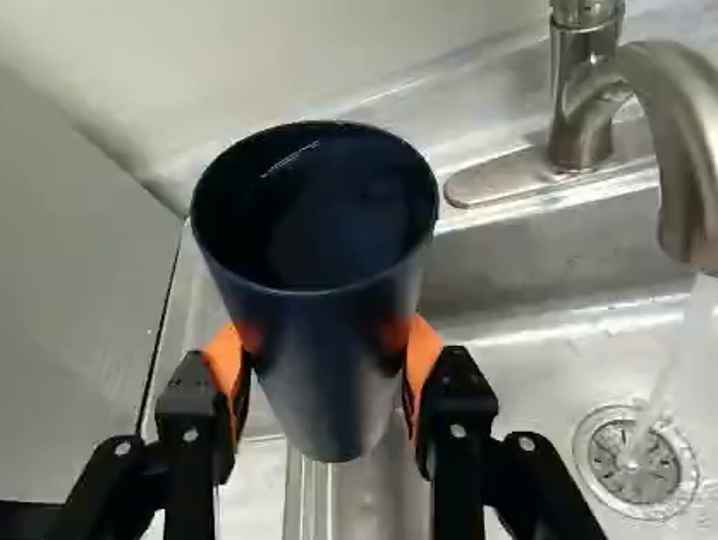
[INFO] deeper object, the spot at pixel [141, 6] vs the spot at pixel [419, 516]: The spot at pixel [419, 516].
[INFO] the spot at pixel [48, 427]-the spot at pixel [138, 122] closer to camera: The spot at pixel [48, 427].
[INFO] further back: the spot at pixel [11, 257] or the spot at pixel [705, 348]: The spot at pixel [705, 348].
[INFO] range to the spot at pixel [505, 233]: 45.1 centimeters.
